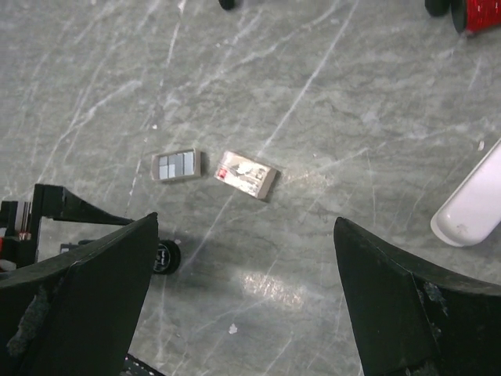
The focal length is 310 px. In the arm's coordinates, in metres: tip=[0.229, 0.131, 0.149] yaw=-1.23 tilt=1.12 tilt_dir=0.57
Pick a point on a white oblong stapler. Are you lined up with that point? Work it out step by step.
White oblong stapler: pixel (468, 215)
Where the gripper would land, going straight down: (318, 234)
Offset right in the picture ~ 0.107 m
Offset up in the picture ~ 0.009 m
Picture right, in the arm's axes = (cos(yaw), sin(yaw)) = (cos(-1.23), sin(-1.23)) = (0.334, -0.942)
Picture up, in the arm's axes = (-sin(yaw), cos(yaw)) = (0.942, 0.334)
Move = offset right * picture right + offset up * picture up = 0.107 * (0.334, -0.942) + 0.009 * (0.942, 0.334) = (0.044, -0.098) m
New position = tip + move = (0.229, 0.131) + (0.044, -0.098) = (0.273, 0.033) m
Distance to move = sqrt(0.044**2 + (-0.098)**2) = 0.107 m
Lined up (within 0.02 m)? 0.107 >= 0.02, so no
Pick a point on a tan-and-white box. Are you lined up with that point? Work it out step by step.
Tan-and-white box: pixel (251, 176)
Where the gripper would land, going straight down: (318, 234)
Offset right in the picture ~ -0.057 m
Offset up in the picture ~ 0.054 m
Picture right, in the arm's axes = (cos(yaw), sin(yaw)) = (cos(-1.23), sin(-1.23)) = (0.334, -0.942)
Picture up, in the arm's axes = (-sin(yaw), cos(yaw)) = (0.942, 0.334)
Move = offset right * picture right + offset up * picture up = -0.057 * (0.334, -0.942) + 0.054 * (0.942, 0.334) = (0.032, 0.072) m
New position = tip + move = (0.229, 0.131) + (0.032, 0.072) = (0.261, 0.203) m
Distance to move = sqrt(0.032**2 + 0.072**2) = 0.079 m
Lined up (within 0.02 m)? 0.079 >= 0.02, so no
